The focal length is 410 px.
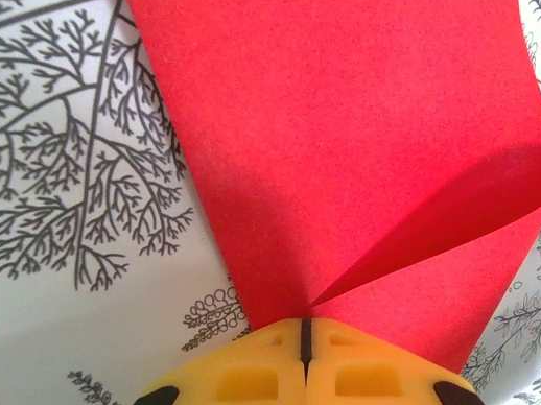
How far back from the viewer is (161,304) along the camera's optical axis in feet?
0.255

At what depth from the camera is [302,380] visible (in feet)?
0.213

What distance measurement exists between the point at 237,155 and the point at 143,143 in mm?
17

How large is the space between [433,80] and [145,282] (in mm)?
77

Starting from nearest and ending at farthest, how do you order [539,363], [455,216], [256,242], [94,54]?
[94,54]
[256,242]
[455,216]
[539,363]

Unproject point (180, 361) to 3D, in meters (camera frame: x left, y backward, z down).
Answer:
(0.018, -0.083, 0.032)

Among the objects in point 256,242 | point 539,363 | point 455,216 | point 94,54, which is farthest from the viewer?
point 539,363

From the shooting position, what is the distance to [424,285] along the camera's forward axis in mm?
108

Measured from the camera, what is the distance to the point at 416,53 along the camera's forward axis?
0.088 meters

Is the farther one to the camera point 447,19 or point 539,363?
point 539,363

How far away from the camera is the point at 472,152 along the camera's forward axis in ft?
0.342

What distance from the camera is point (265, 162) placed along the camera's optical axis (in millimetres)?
79

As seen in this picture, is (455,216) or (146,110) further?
(455,216)

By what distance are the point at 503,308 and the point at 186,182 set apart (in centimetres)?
11.8

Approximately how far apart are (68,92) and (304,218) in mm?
49

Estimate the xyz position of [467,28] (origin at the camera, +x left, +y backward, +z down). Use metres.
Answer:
(-0.047, -0.093, -0.042)

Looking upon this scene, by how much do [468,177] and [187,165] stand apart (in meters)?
0.075

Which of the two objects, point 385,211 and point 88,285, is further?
point 385,211

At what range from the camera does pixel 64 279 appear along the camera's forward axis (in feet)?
0.226

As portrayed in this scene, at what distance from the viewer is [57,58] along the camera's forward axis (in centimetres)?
6.0

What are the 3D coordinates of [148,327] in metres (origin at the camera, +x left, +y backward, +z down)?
(0.022, -0.078, 0.023)

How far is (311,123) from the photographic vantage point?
0.268ft

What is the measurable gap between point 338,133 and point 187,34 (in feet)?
0.118
